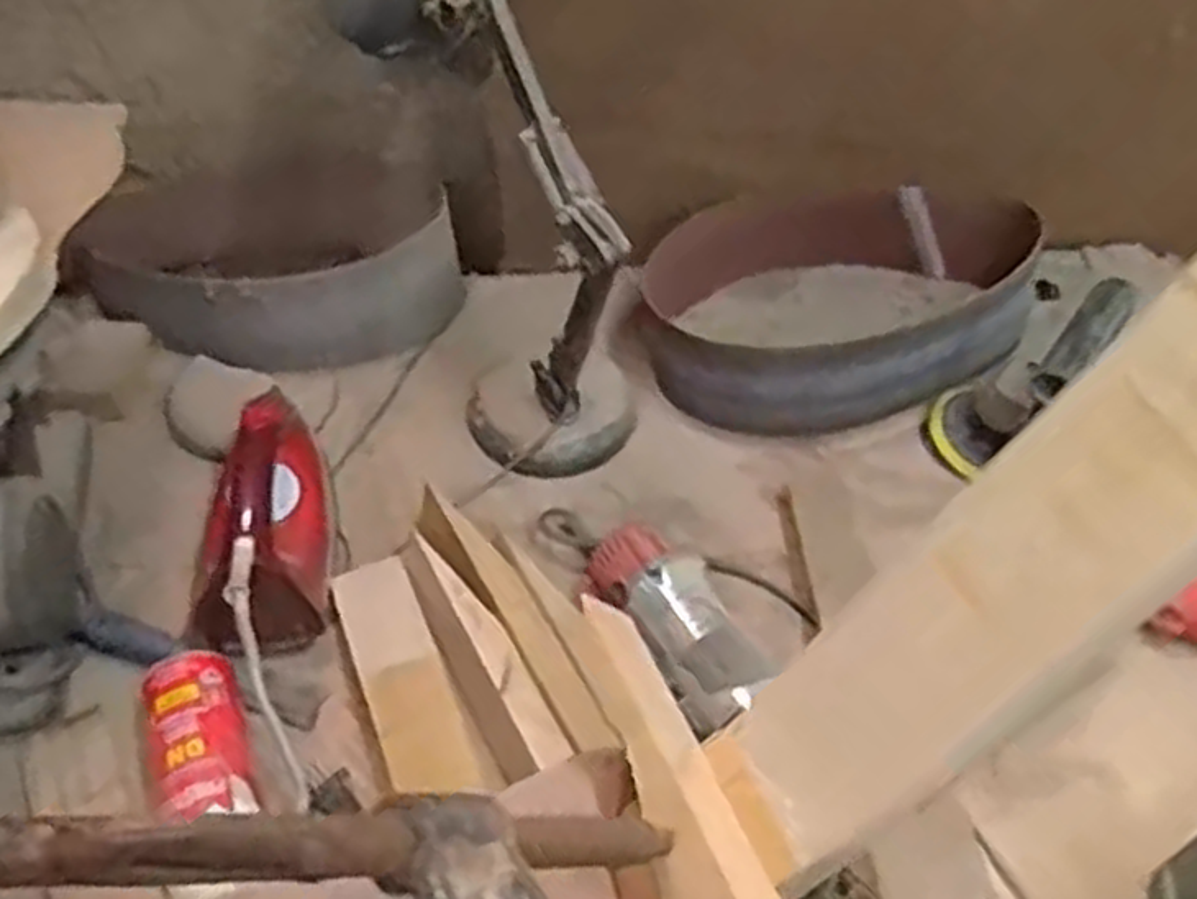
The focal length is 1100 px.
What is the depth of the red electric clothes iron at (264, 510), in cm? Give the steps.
Opposite edges: (275, 386), (235, 655)
True span parallel to the image plane ≈ 20.5 cm
Span in pixels = √((275 - 235)² + (655 - 386)²) = 272 px
Distance from the camera = focal length · true span / span in pixels = 1100 · 20.5 / 272 = 82.9 cm
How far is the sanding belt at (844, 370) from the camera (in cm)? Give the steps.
Opposite edges: (637, 328), (1034, 293)
True span parallel to the image plane ≈ 34.9 cm
Span in pixels = √((1034 - 637)² + (328 - 293)²) = 399 px
Distance from the camera = focal length · true span / span in pixels = 1100 · 34.9 / 399 = 96.2 cm
